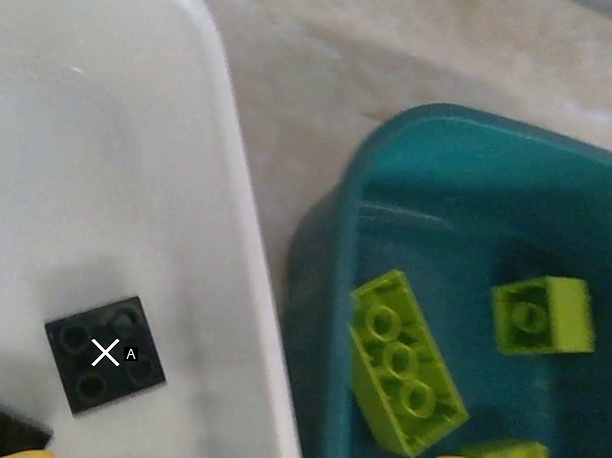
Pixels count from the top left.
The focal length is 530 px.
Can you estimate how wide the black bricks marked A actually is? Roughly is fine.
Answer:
0.03 m
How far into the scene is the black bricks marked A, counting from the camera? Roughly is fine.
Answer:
0.17 m
